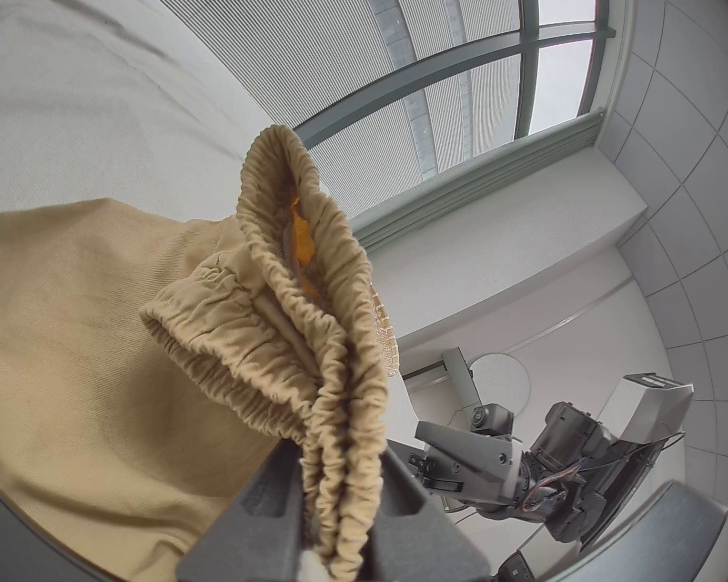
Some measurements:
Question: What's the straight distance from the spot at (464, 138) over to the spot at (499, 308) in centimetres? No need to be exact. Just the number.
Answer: 156

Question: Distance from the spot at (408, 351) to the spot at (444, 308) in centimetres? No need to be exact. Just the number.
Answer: 77

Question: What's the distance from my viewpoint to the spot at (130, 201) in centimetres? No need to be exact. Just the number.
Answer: 16

